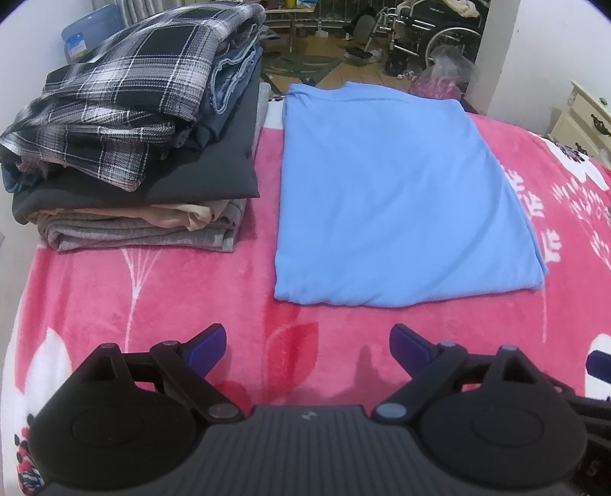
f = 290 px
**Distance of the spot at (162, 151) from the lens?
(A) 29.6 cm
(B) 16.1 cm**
(B) 16.1 cm

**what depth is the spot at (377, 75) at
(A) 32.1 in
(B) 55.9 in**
(B) 55.9 in

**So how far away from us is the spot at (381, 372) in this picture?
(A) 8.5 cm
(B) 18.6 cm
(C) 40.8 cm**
(B) 18.6 cm

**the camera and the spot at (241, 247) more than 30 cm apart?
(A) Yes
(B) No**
(B) No

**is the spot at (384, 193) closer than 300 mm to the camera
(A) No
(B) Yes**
(B) Yes

